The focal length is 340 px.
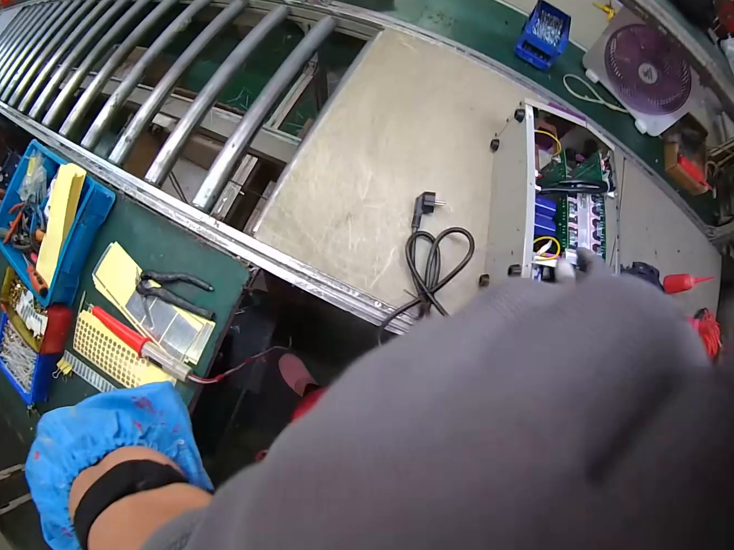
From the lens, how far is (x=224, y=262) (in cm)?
55.4

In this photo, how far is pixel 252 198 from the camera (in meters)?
0.878

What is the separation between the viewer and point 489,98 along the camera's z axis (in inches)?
25.96

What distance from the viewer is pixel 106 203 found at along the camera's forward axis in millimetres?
533

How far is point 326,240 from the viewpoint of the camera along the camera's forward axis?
59.2 centimetres

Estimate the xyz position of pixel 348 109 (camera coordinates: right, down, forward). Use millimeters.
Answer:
(-37, -331, 618)

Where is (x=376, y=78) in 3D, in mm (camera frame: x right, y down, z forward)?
(22, -416, 627)

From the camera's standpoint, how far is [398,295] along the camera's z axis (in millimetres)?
583

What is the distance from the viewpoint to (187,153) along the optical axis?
1.189 meters

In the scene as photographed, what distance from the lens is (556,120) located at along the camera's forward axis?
0.535 metres

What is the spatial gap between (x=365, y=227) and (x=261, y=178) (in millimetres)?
450

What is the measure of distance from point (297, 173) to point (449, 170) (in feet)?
0.966

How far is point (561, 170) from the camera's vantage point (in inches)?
19.88

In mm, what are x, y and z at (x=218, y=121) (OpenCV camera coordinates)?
(-447, -456, 867)
